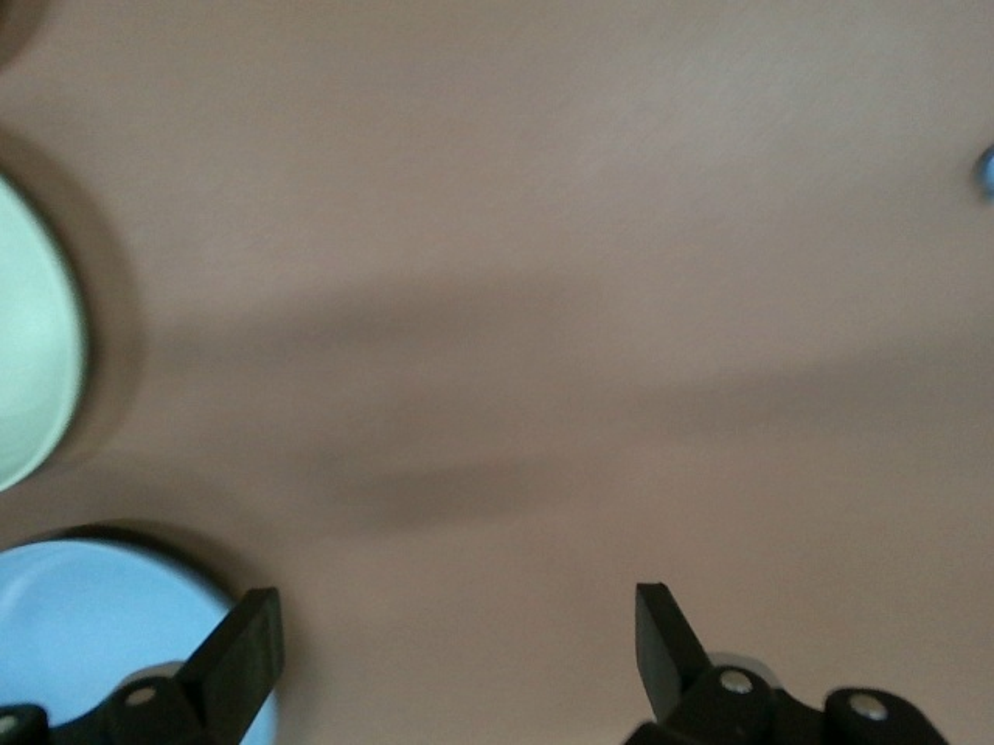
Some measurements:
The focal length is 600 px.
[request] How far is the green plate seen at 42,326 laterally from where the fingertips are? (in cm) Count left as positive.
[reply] 22.1
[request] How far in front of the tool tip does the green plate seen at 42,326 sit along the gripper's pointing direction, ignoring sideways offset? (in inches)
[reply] 5.9
